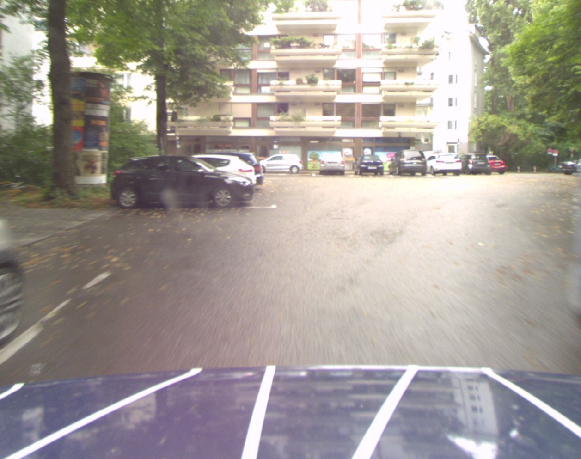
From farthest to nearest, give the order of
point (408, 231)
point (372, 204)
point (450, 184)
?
1. point (450, 184)
2. point (372, 204)
3. point (408, 231)

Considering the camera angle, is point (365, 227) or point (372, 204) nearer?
point (365, 227)

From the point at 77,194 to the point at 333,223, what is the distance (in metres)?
7.43

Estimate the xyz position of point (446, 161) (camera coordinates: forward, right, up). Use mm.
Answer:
(27276, 9961, 4437)

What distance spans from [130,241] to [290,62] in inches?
1082

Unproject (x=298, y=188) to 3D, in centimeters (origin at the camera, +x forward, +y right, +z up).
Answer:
(1809, 30, 180)

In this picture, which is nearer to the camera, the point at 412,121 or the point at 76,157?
the point at 76,157

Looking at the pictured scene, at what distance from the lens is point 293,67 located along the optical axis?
106 feet

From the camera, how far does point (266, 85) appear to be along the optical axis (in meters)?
32.8

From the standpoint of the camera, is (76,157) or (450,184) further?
(450,184)

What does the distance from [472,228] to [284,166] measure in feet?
75.2

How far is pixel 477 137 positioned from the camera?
47.9 metres

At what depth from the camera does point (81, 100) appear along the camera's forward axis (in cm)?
1309

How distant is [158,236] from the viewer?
8326 millimetres

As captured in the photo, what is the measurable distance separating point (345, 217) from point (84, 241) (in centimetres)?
580

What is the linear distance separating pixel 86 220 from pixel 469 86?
49208 millimetres

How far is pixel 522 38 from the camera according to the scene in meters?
12.9

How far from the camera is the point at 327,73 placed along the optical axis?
3636 centimetres

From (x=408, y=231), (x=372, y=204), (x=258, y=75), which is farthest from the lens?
(x=258, y=75)

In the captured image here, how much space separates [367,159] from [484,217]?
18.0m

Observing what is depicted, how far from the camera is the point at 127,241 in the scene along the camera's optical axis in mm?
7930

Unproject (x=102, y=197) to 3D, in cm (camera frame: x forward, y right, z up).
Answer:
(1352, -619, 104)

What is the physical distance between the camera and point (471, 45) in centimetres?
4773
